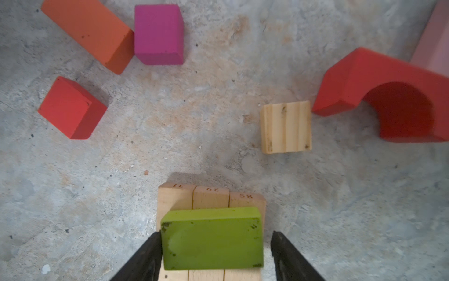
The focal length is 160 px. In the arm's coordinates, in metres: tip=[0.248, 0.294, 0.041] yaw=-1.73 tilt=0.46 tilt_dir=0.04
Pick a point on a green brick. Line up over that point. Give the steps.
Green brick: at (209, 238)
Going straight down, the gripper lands at: (214, 241)
Gap right in the image ≈ -0.004 m
Gap up in the image ≈ 0.003 m
Image right, in the arm's axes = (cos(yaw), sin(yaw)) = (cos(-1.73), sin(-1.73)) = (-0.159, -0.987)
Image up, in the arm's axes = (-sin(yaw), cos(yaw)) = (0.987, -0.159)
Move = gap right · image right + gap up · image up = -0.004 · (-0.159, -0.987) + 0.003 · (0.987, -0.159) = (0.004, 0.003) m
Goal = tip + move = (0.248, 0.294) + (0.004, 0.003) = (0.252, 0.297) m
Length of the move = √(0.004² + 0.003²) = 0.005 m
Lined up already (within 0.02 m)? 0.005 < 0.02, so yes
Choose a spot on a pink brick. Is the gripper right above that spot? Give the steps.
Pink brick: at (158, 20)
Going straight down, the gripper lands at: (214, 241)
Gap right in the image ≈ -0.038 m
Gap up in the image ≈ 0.131 m
Image right, in the arm's axes = (cos(yaw), sin(yaw)) = (cos(-1.73), sin(-1.73)) = (-0.159, -0.987)
Image up, in the arm's axes = (-sin(yaw), cos(yaw)) = (0.987, -0.159)
Move = gap right · image right + gap up · image up = -0.038 · (-0.159, -0.987) + 0.131 · (0.987, -0.159) = (0.135, 0.017) m
Goal = tip + move = (0.248, 0.294) + (0.135, 0.017) = (0.383, 0.311) m
Length of the move = √(0.135² + 0.017²) = 0.136 m
Lined up (within 0.02 m)? 0.136 ≥ 0.02, so no
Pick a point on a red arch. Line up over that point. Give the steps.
Red arch: at (390, 76)
Going straight down, the gripper lands at: (214, 241)
Gap right in the image ≈ 0.092 m
Gap up in the image ≈ 0.088 m
Image right, in the arm's axes = (cos(yaw), sin(yaw)) = (cos(-1.73), sin(-1.73)) = (-0.159, -0.987)
Image up, in the arm's axes = (-sin(yaw), cos(yaw)) = (0.987, -0.159)
Move = gap right · image right + gap up · image up = 0.092 · (-0.159, -0.987) + 0.088 · (0.987, -0.159) = (0.072, -0.105) m
Goal = tip + move = (0.248, 0.294) + (0.072, -0.105) = (0.320, 0.189) m
Length of the move = √(0.072² + (-0.105)²) = 0.127 m
Lined up already (within 0.02 m)? 0.127 ≥ 0.02, so no
